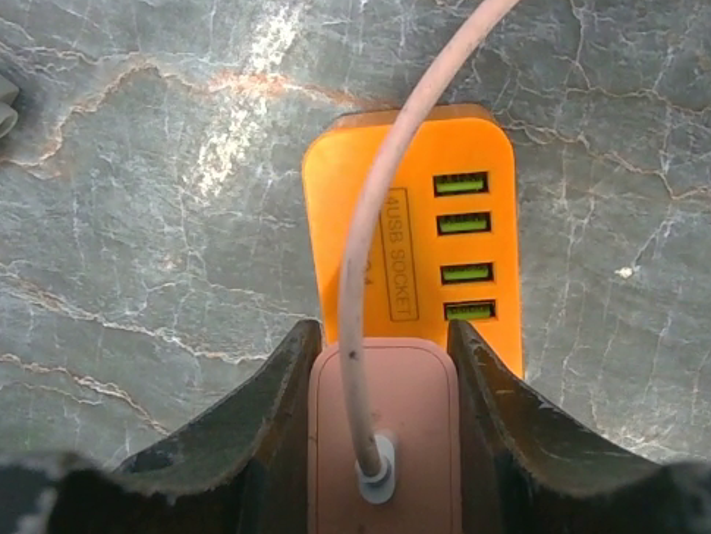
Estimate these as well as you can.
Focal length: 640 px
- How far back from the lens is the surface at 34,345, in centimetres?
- 20.6 centimetres
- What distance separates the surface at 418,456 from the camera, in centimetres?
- 11.9 centimetres
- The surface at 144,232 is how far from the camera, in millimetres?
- 191 millimetres
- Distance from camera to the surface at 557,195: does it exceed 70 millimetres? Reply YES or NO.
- YES
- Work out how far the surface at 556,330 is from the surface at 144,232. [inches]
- 5.0 inches
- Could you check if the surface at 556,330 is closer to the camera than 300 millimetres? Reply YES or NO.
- YES
